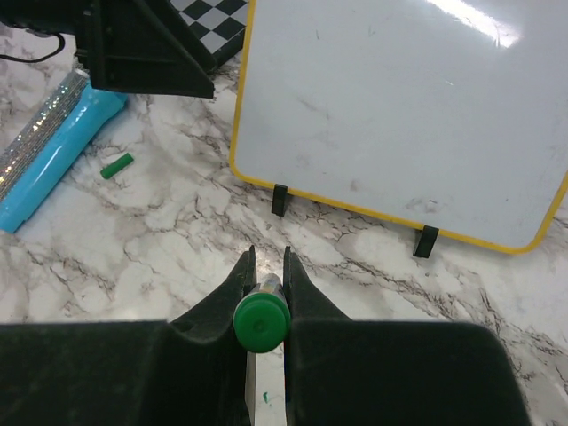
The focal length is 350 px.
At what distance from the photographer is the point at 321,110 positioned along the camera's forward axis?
1.053ft

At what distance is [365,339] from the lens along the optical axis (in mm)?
40

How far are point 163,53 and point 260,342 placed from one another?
0.24m

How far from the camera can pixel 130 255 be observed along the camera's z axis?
0.38m

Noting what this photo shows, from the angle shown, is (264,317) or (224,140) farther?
(224,140)

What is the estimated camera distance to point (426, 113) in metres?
0.30

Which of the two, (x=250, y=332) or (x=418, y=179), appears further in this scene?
(x=418, y=179)

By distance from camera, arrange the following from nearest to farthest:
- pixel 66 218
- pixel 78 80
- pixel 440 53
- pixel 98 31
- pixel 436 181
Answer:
pixel 98 31, pixel 440 53, pixel 436 181, pixel 66 218, pixel 78 80

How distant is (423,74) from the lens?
11.34 inches

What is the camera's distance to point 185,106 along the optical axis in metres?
0.46

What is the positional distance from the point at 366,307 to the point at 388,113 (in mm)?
178

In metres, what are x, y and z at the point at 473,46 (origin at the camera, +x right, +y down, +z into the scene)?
(0.148, -0.133, 0.272)

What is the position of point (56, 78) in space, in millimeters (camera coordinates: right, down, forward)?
(-345, -204, 516)

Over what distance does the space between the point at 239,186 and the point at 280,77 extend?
13.0cm

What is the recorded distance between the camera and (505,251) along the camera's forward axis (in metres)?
0.31

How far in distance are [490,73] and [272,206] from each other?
220mm

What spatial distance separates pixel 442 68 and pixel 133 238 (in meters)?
0.35

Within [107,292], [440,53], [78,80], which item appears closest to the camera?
[440,53]

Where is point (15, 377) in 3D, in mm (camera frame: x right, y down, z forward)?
(-28, 17, 36)

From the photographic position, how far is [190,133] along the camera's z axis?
1.441 ft

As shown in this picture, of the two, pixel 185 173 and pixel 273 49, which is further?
pixel 185 173

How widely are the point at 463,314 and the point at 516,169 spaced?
13.5cm

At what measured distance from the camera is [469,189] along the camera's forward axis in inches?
11.97
